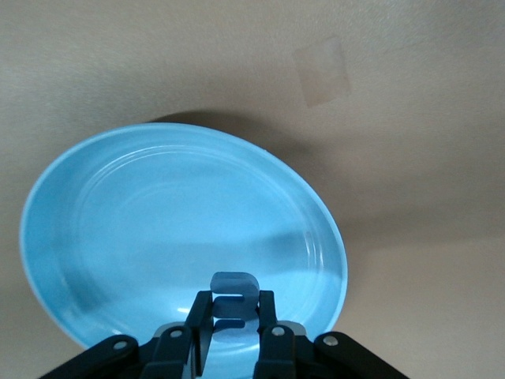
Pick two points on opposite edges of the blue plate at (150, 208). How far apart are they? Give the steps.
True size ~ 18.0 cm
Edges: (20, 239), (336, 227)
Apparent size = sqrt((336 - 20)**2 + (239 - 227)**2) = 316 px
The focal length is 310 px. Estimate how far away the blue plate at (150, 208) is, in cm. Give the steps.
Depth = focal length * true size / apparent size = 310 * 18.0 / 316 = 17.7 cm
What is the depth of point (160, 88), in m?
0.164
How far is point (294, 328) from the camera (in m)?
0.129
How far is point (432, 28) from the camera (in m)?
0.145
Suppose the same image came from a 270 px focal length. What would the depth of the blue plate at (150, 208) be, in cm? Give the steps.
Depth = focal length * true size / apparent size = 270 * 18.0 / 316 = 15.4 cm
